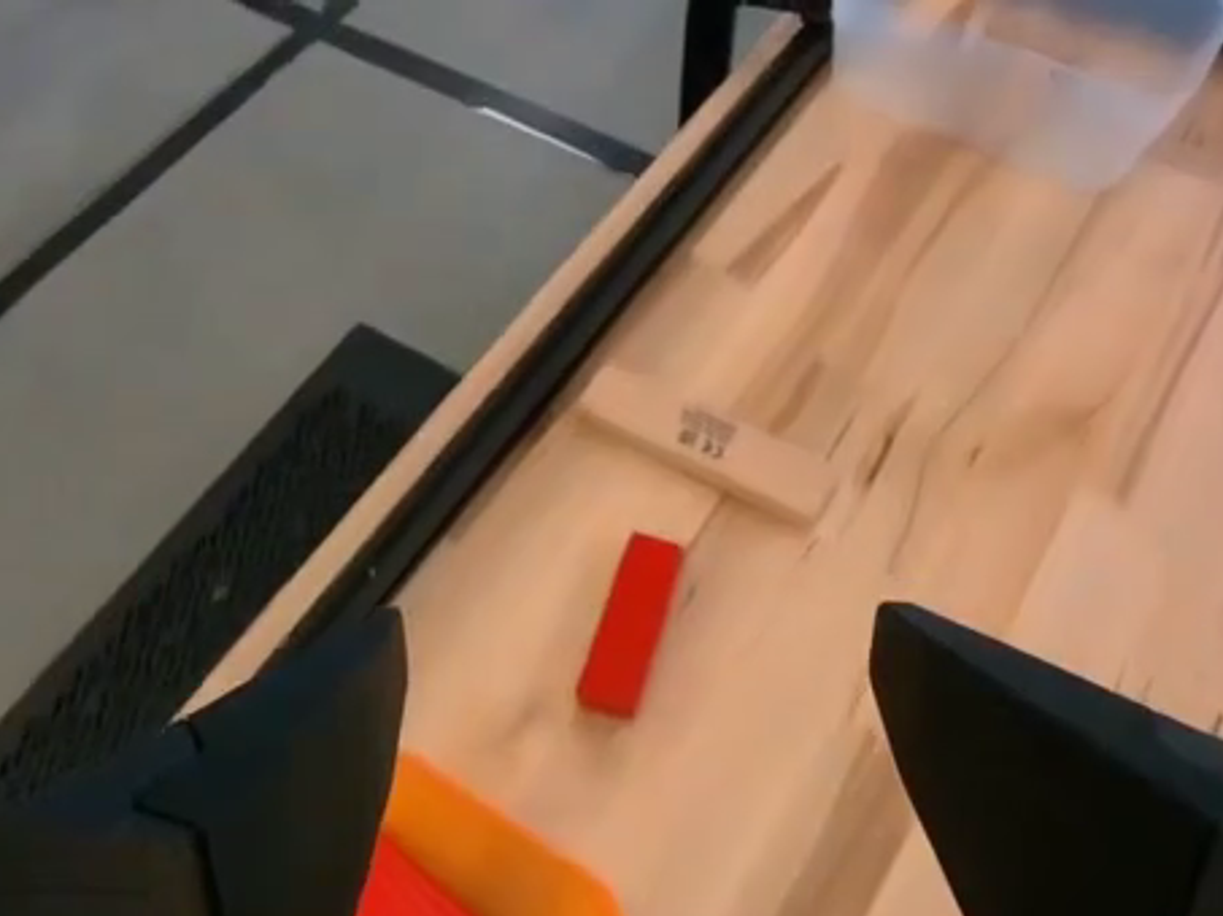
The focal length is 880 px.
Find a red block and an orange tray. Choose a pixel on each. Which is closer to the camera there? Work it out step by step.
Red block: at (627, 622), depth ≈ 36.1 cm
Orange tray: at (492, 879), depth ≈ 31.5 cm
Comparison: 31.5 < 36.1
Closer: orange tray
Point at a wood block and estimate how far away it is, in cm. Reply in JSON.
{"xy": [705, 449], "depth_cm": 39.9}
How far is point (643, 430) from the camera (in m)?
0.41
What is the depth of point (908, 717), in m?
0.10
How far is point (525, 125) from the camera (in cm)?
176.5
